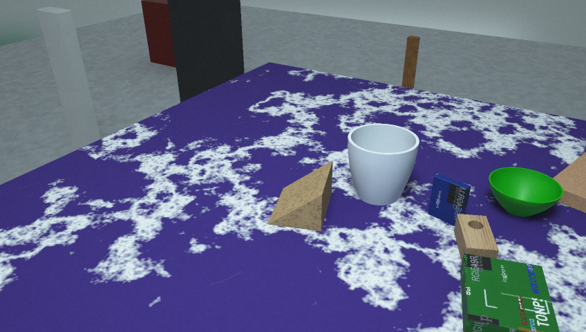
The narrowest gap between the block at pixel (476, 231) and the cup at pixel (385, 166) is 8.1 centimeters.
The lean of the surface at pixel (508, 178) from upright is 30 deg.
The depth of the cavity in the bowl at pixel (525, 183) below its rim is 3.8 centimeters.
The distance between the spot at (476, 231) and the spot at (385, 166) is 13.4 centimeters.
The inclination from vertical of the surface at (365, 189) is 15 deg.
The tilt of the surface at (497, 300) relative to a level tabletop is 0 deg.
